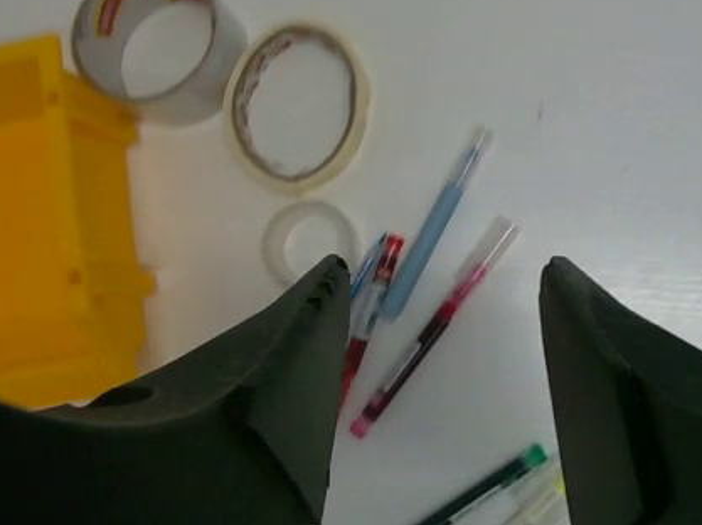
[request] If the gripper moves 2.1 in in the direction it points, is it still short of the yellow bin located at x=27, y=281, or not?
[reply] yep
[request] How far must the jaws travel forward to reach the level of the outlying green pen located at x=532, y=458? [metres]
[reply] 0.031 m or so.
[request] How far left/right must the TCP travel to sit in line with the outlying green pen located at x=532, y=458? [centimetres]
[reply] 4.3 cm to the right, more or less.
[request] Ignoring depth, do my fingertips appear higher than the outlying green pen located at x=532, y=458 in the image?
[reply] Yep.
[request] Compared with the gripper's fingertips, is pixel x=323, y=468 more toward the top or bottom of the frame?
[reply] Pixel x=323, y=468 is nearer the bottom of the frame than the gripper's fingertips.
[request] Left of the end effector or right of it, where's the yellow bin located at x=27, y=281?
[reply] The answer is left.
